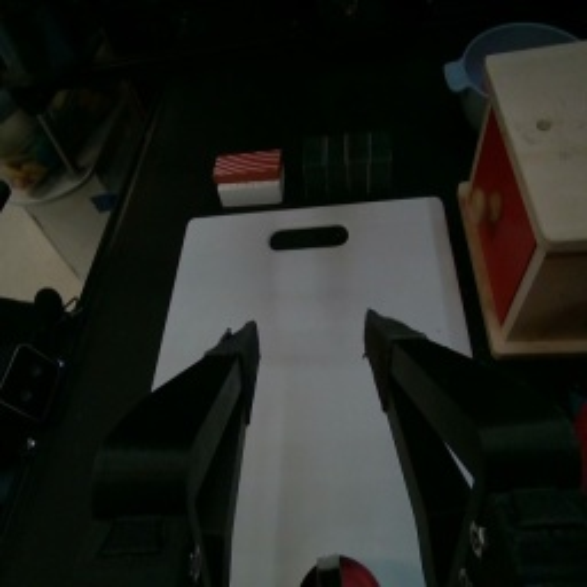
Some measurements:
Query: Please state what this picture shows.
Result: The picture shows a dark gripper with two fingers positioned above a white board, with several small objects and a wooden box nearby.
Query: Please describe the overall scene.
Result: The scene is a dimly lit black work surface viewed from above a two-fingered gripper. A white board with a handle slot lies in the centre, with a red and white block-like object and a dark green striped object beyond it. A wooden box with a red front and a blue bowl-like container are on the right, while a cluttered lighter area is visible on the left.
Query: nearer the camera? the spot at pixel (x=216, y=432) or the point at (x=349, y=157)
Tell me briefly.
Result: The spot at pixel (x=216, y=432), by the look of it.
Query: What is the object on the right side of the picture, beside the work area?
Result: It is a wooden box with a red front panel and a round wooden knob.
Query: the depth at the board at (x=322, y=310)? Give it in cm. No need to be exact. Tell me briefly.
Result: 33 centimetres.
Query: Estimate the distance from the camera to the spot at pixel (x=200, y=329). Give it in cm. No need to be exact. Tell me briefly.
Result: 34 centimetres, roughly.
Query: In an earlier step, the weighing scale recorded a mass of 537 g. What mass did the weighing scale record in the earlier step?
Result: The weighing scale recorded a mass of 537 g.
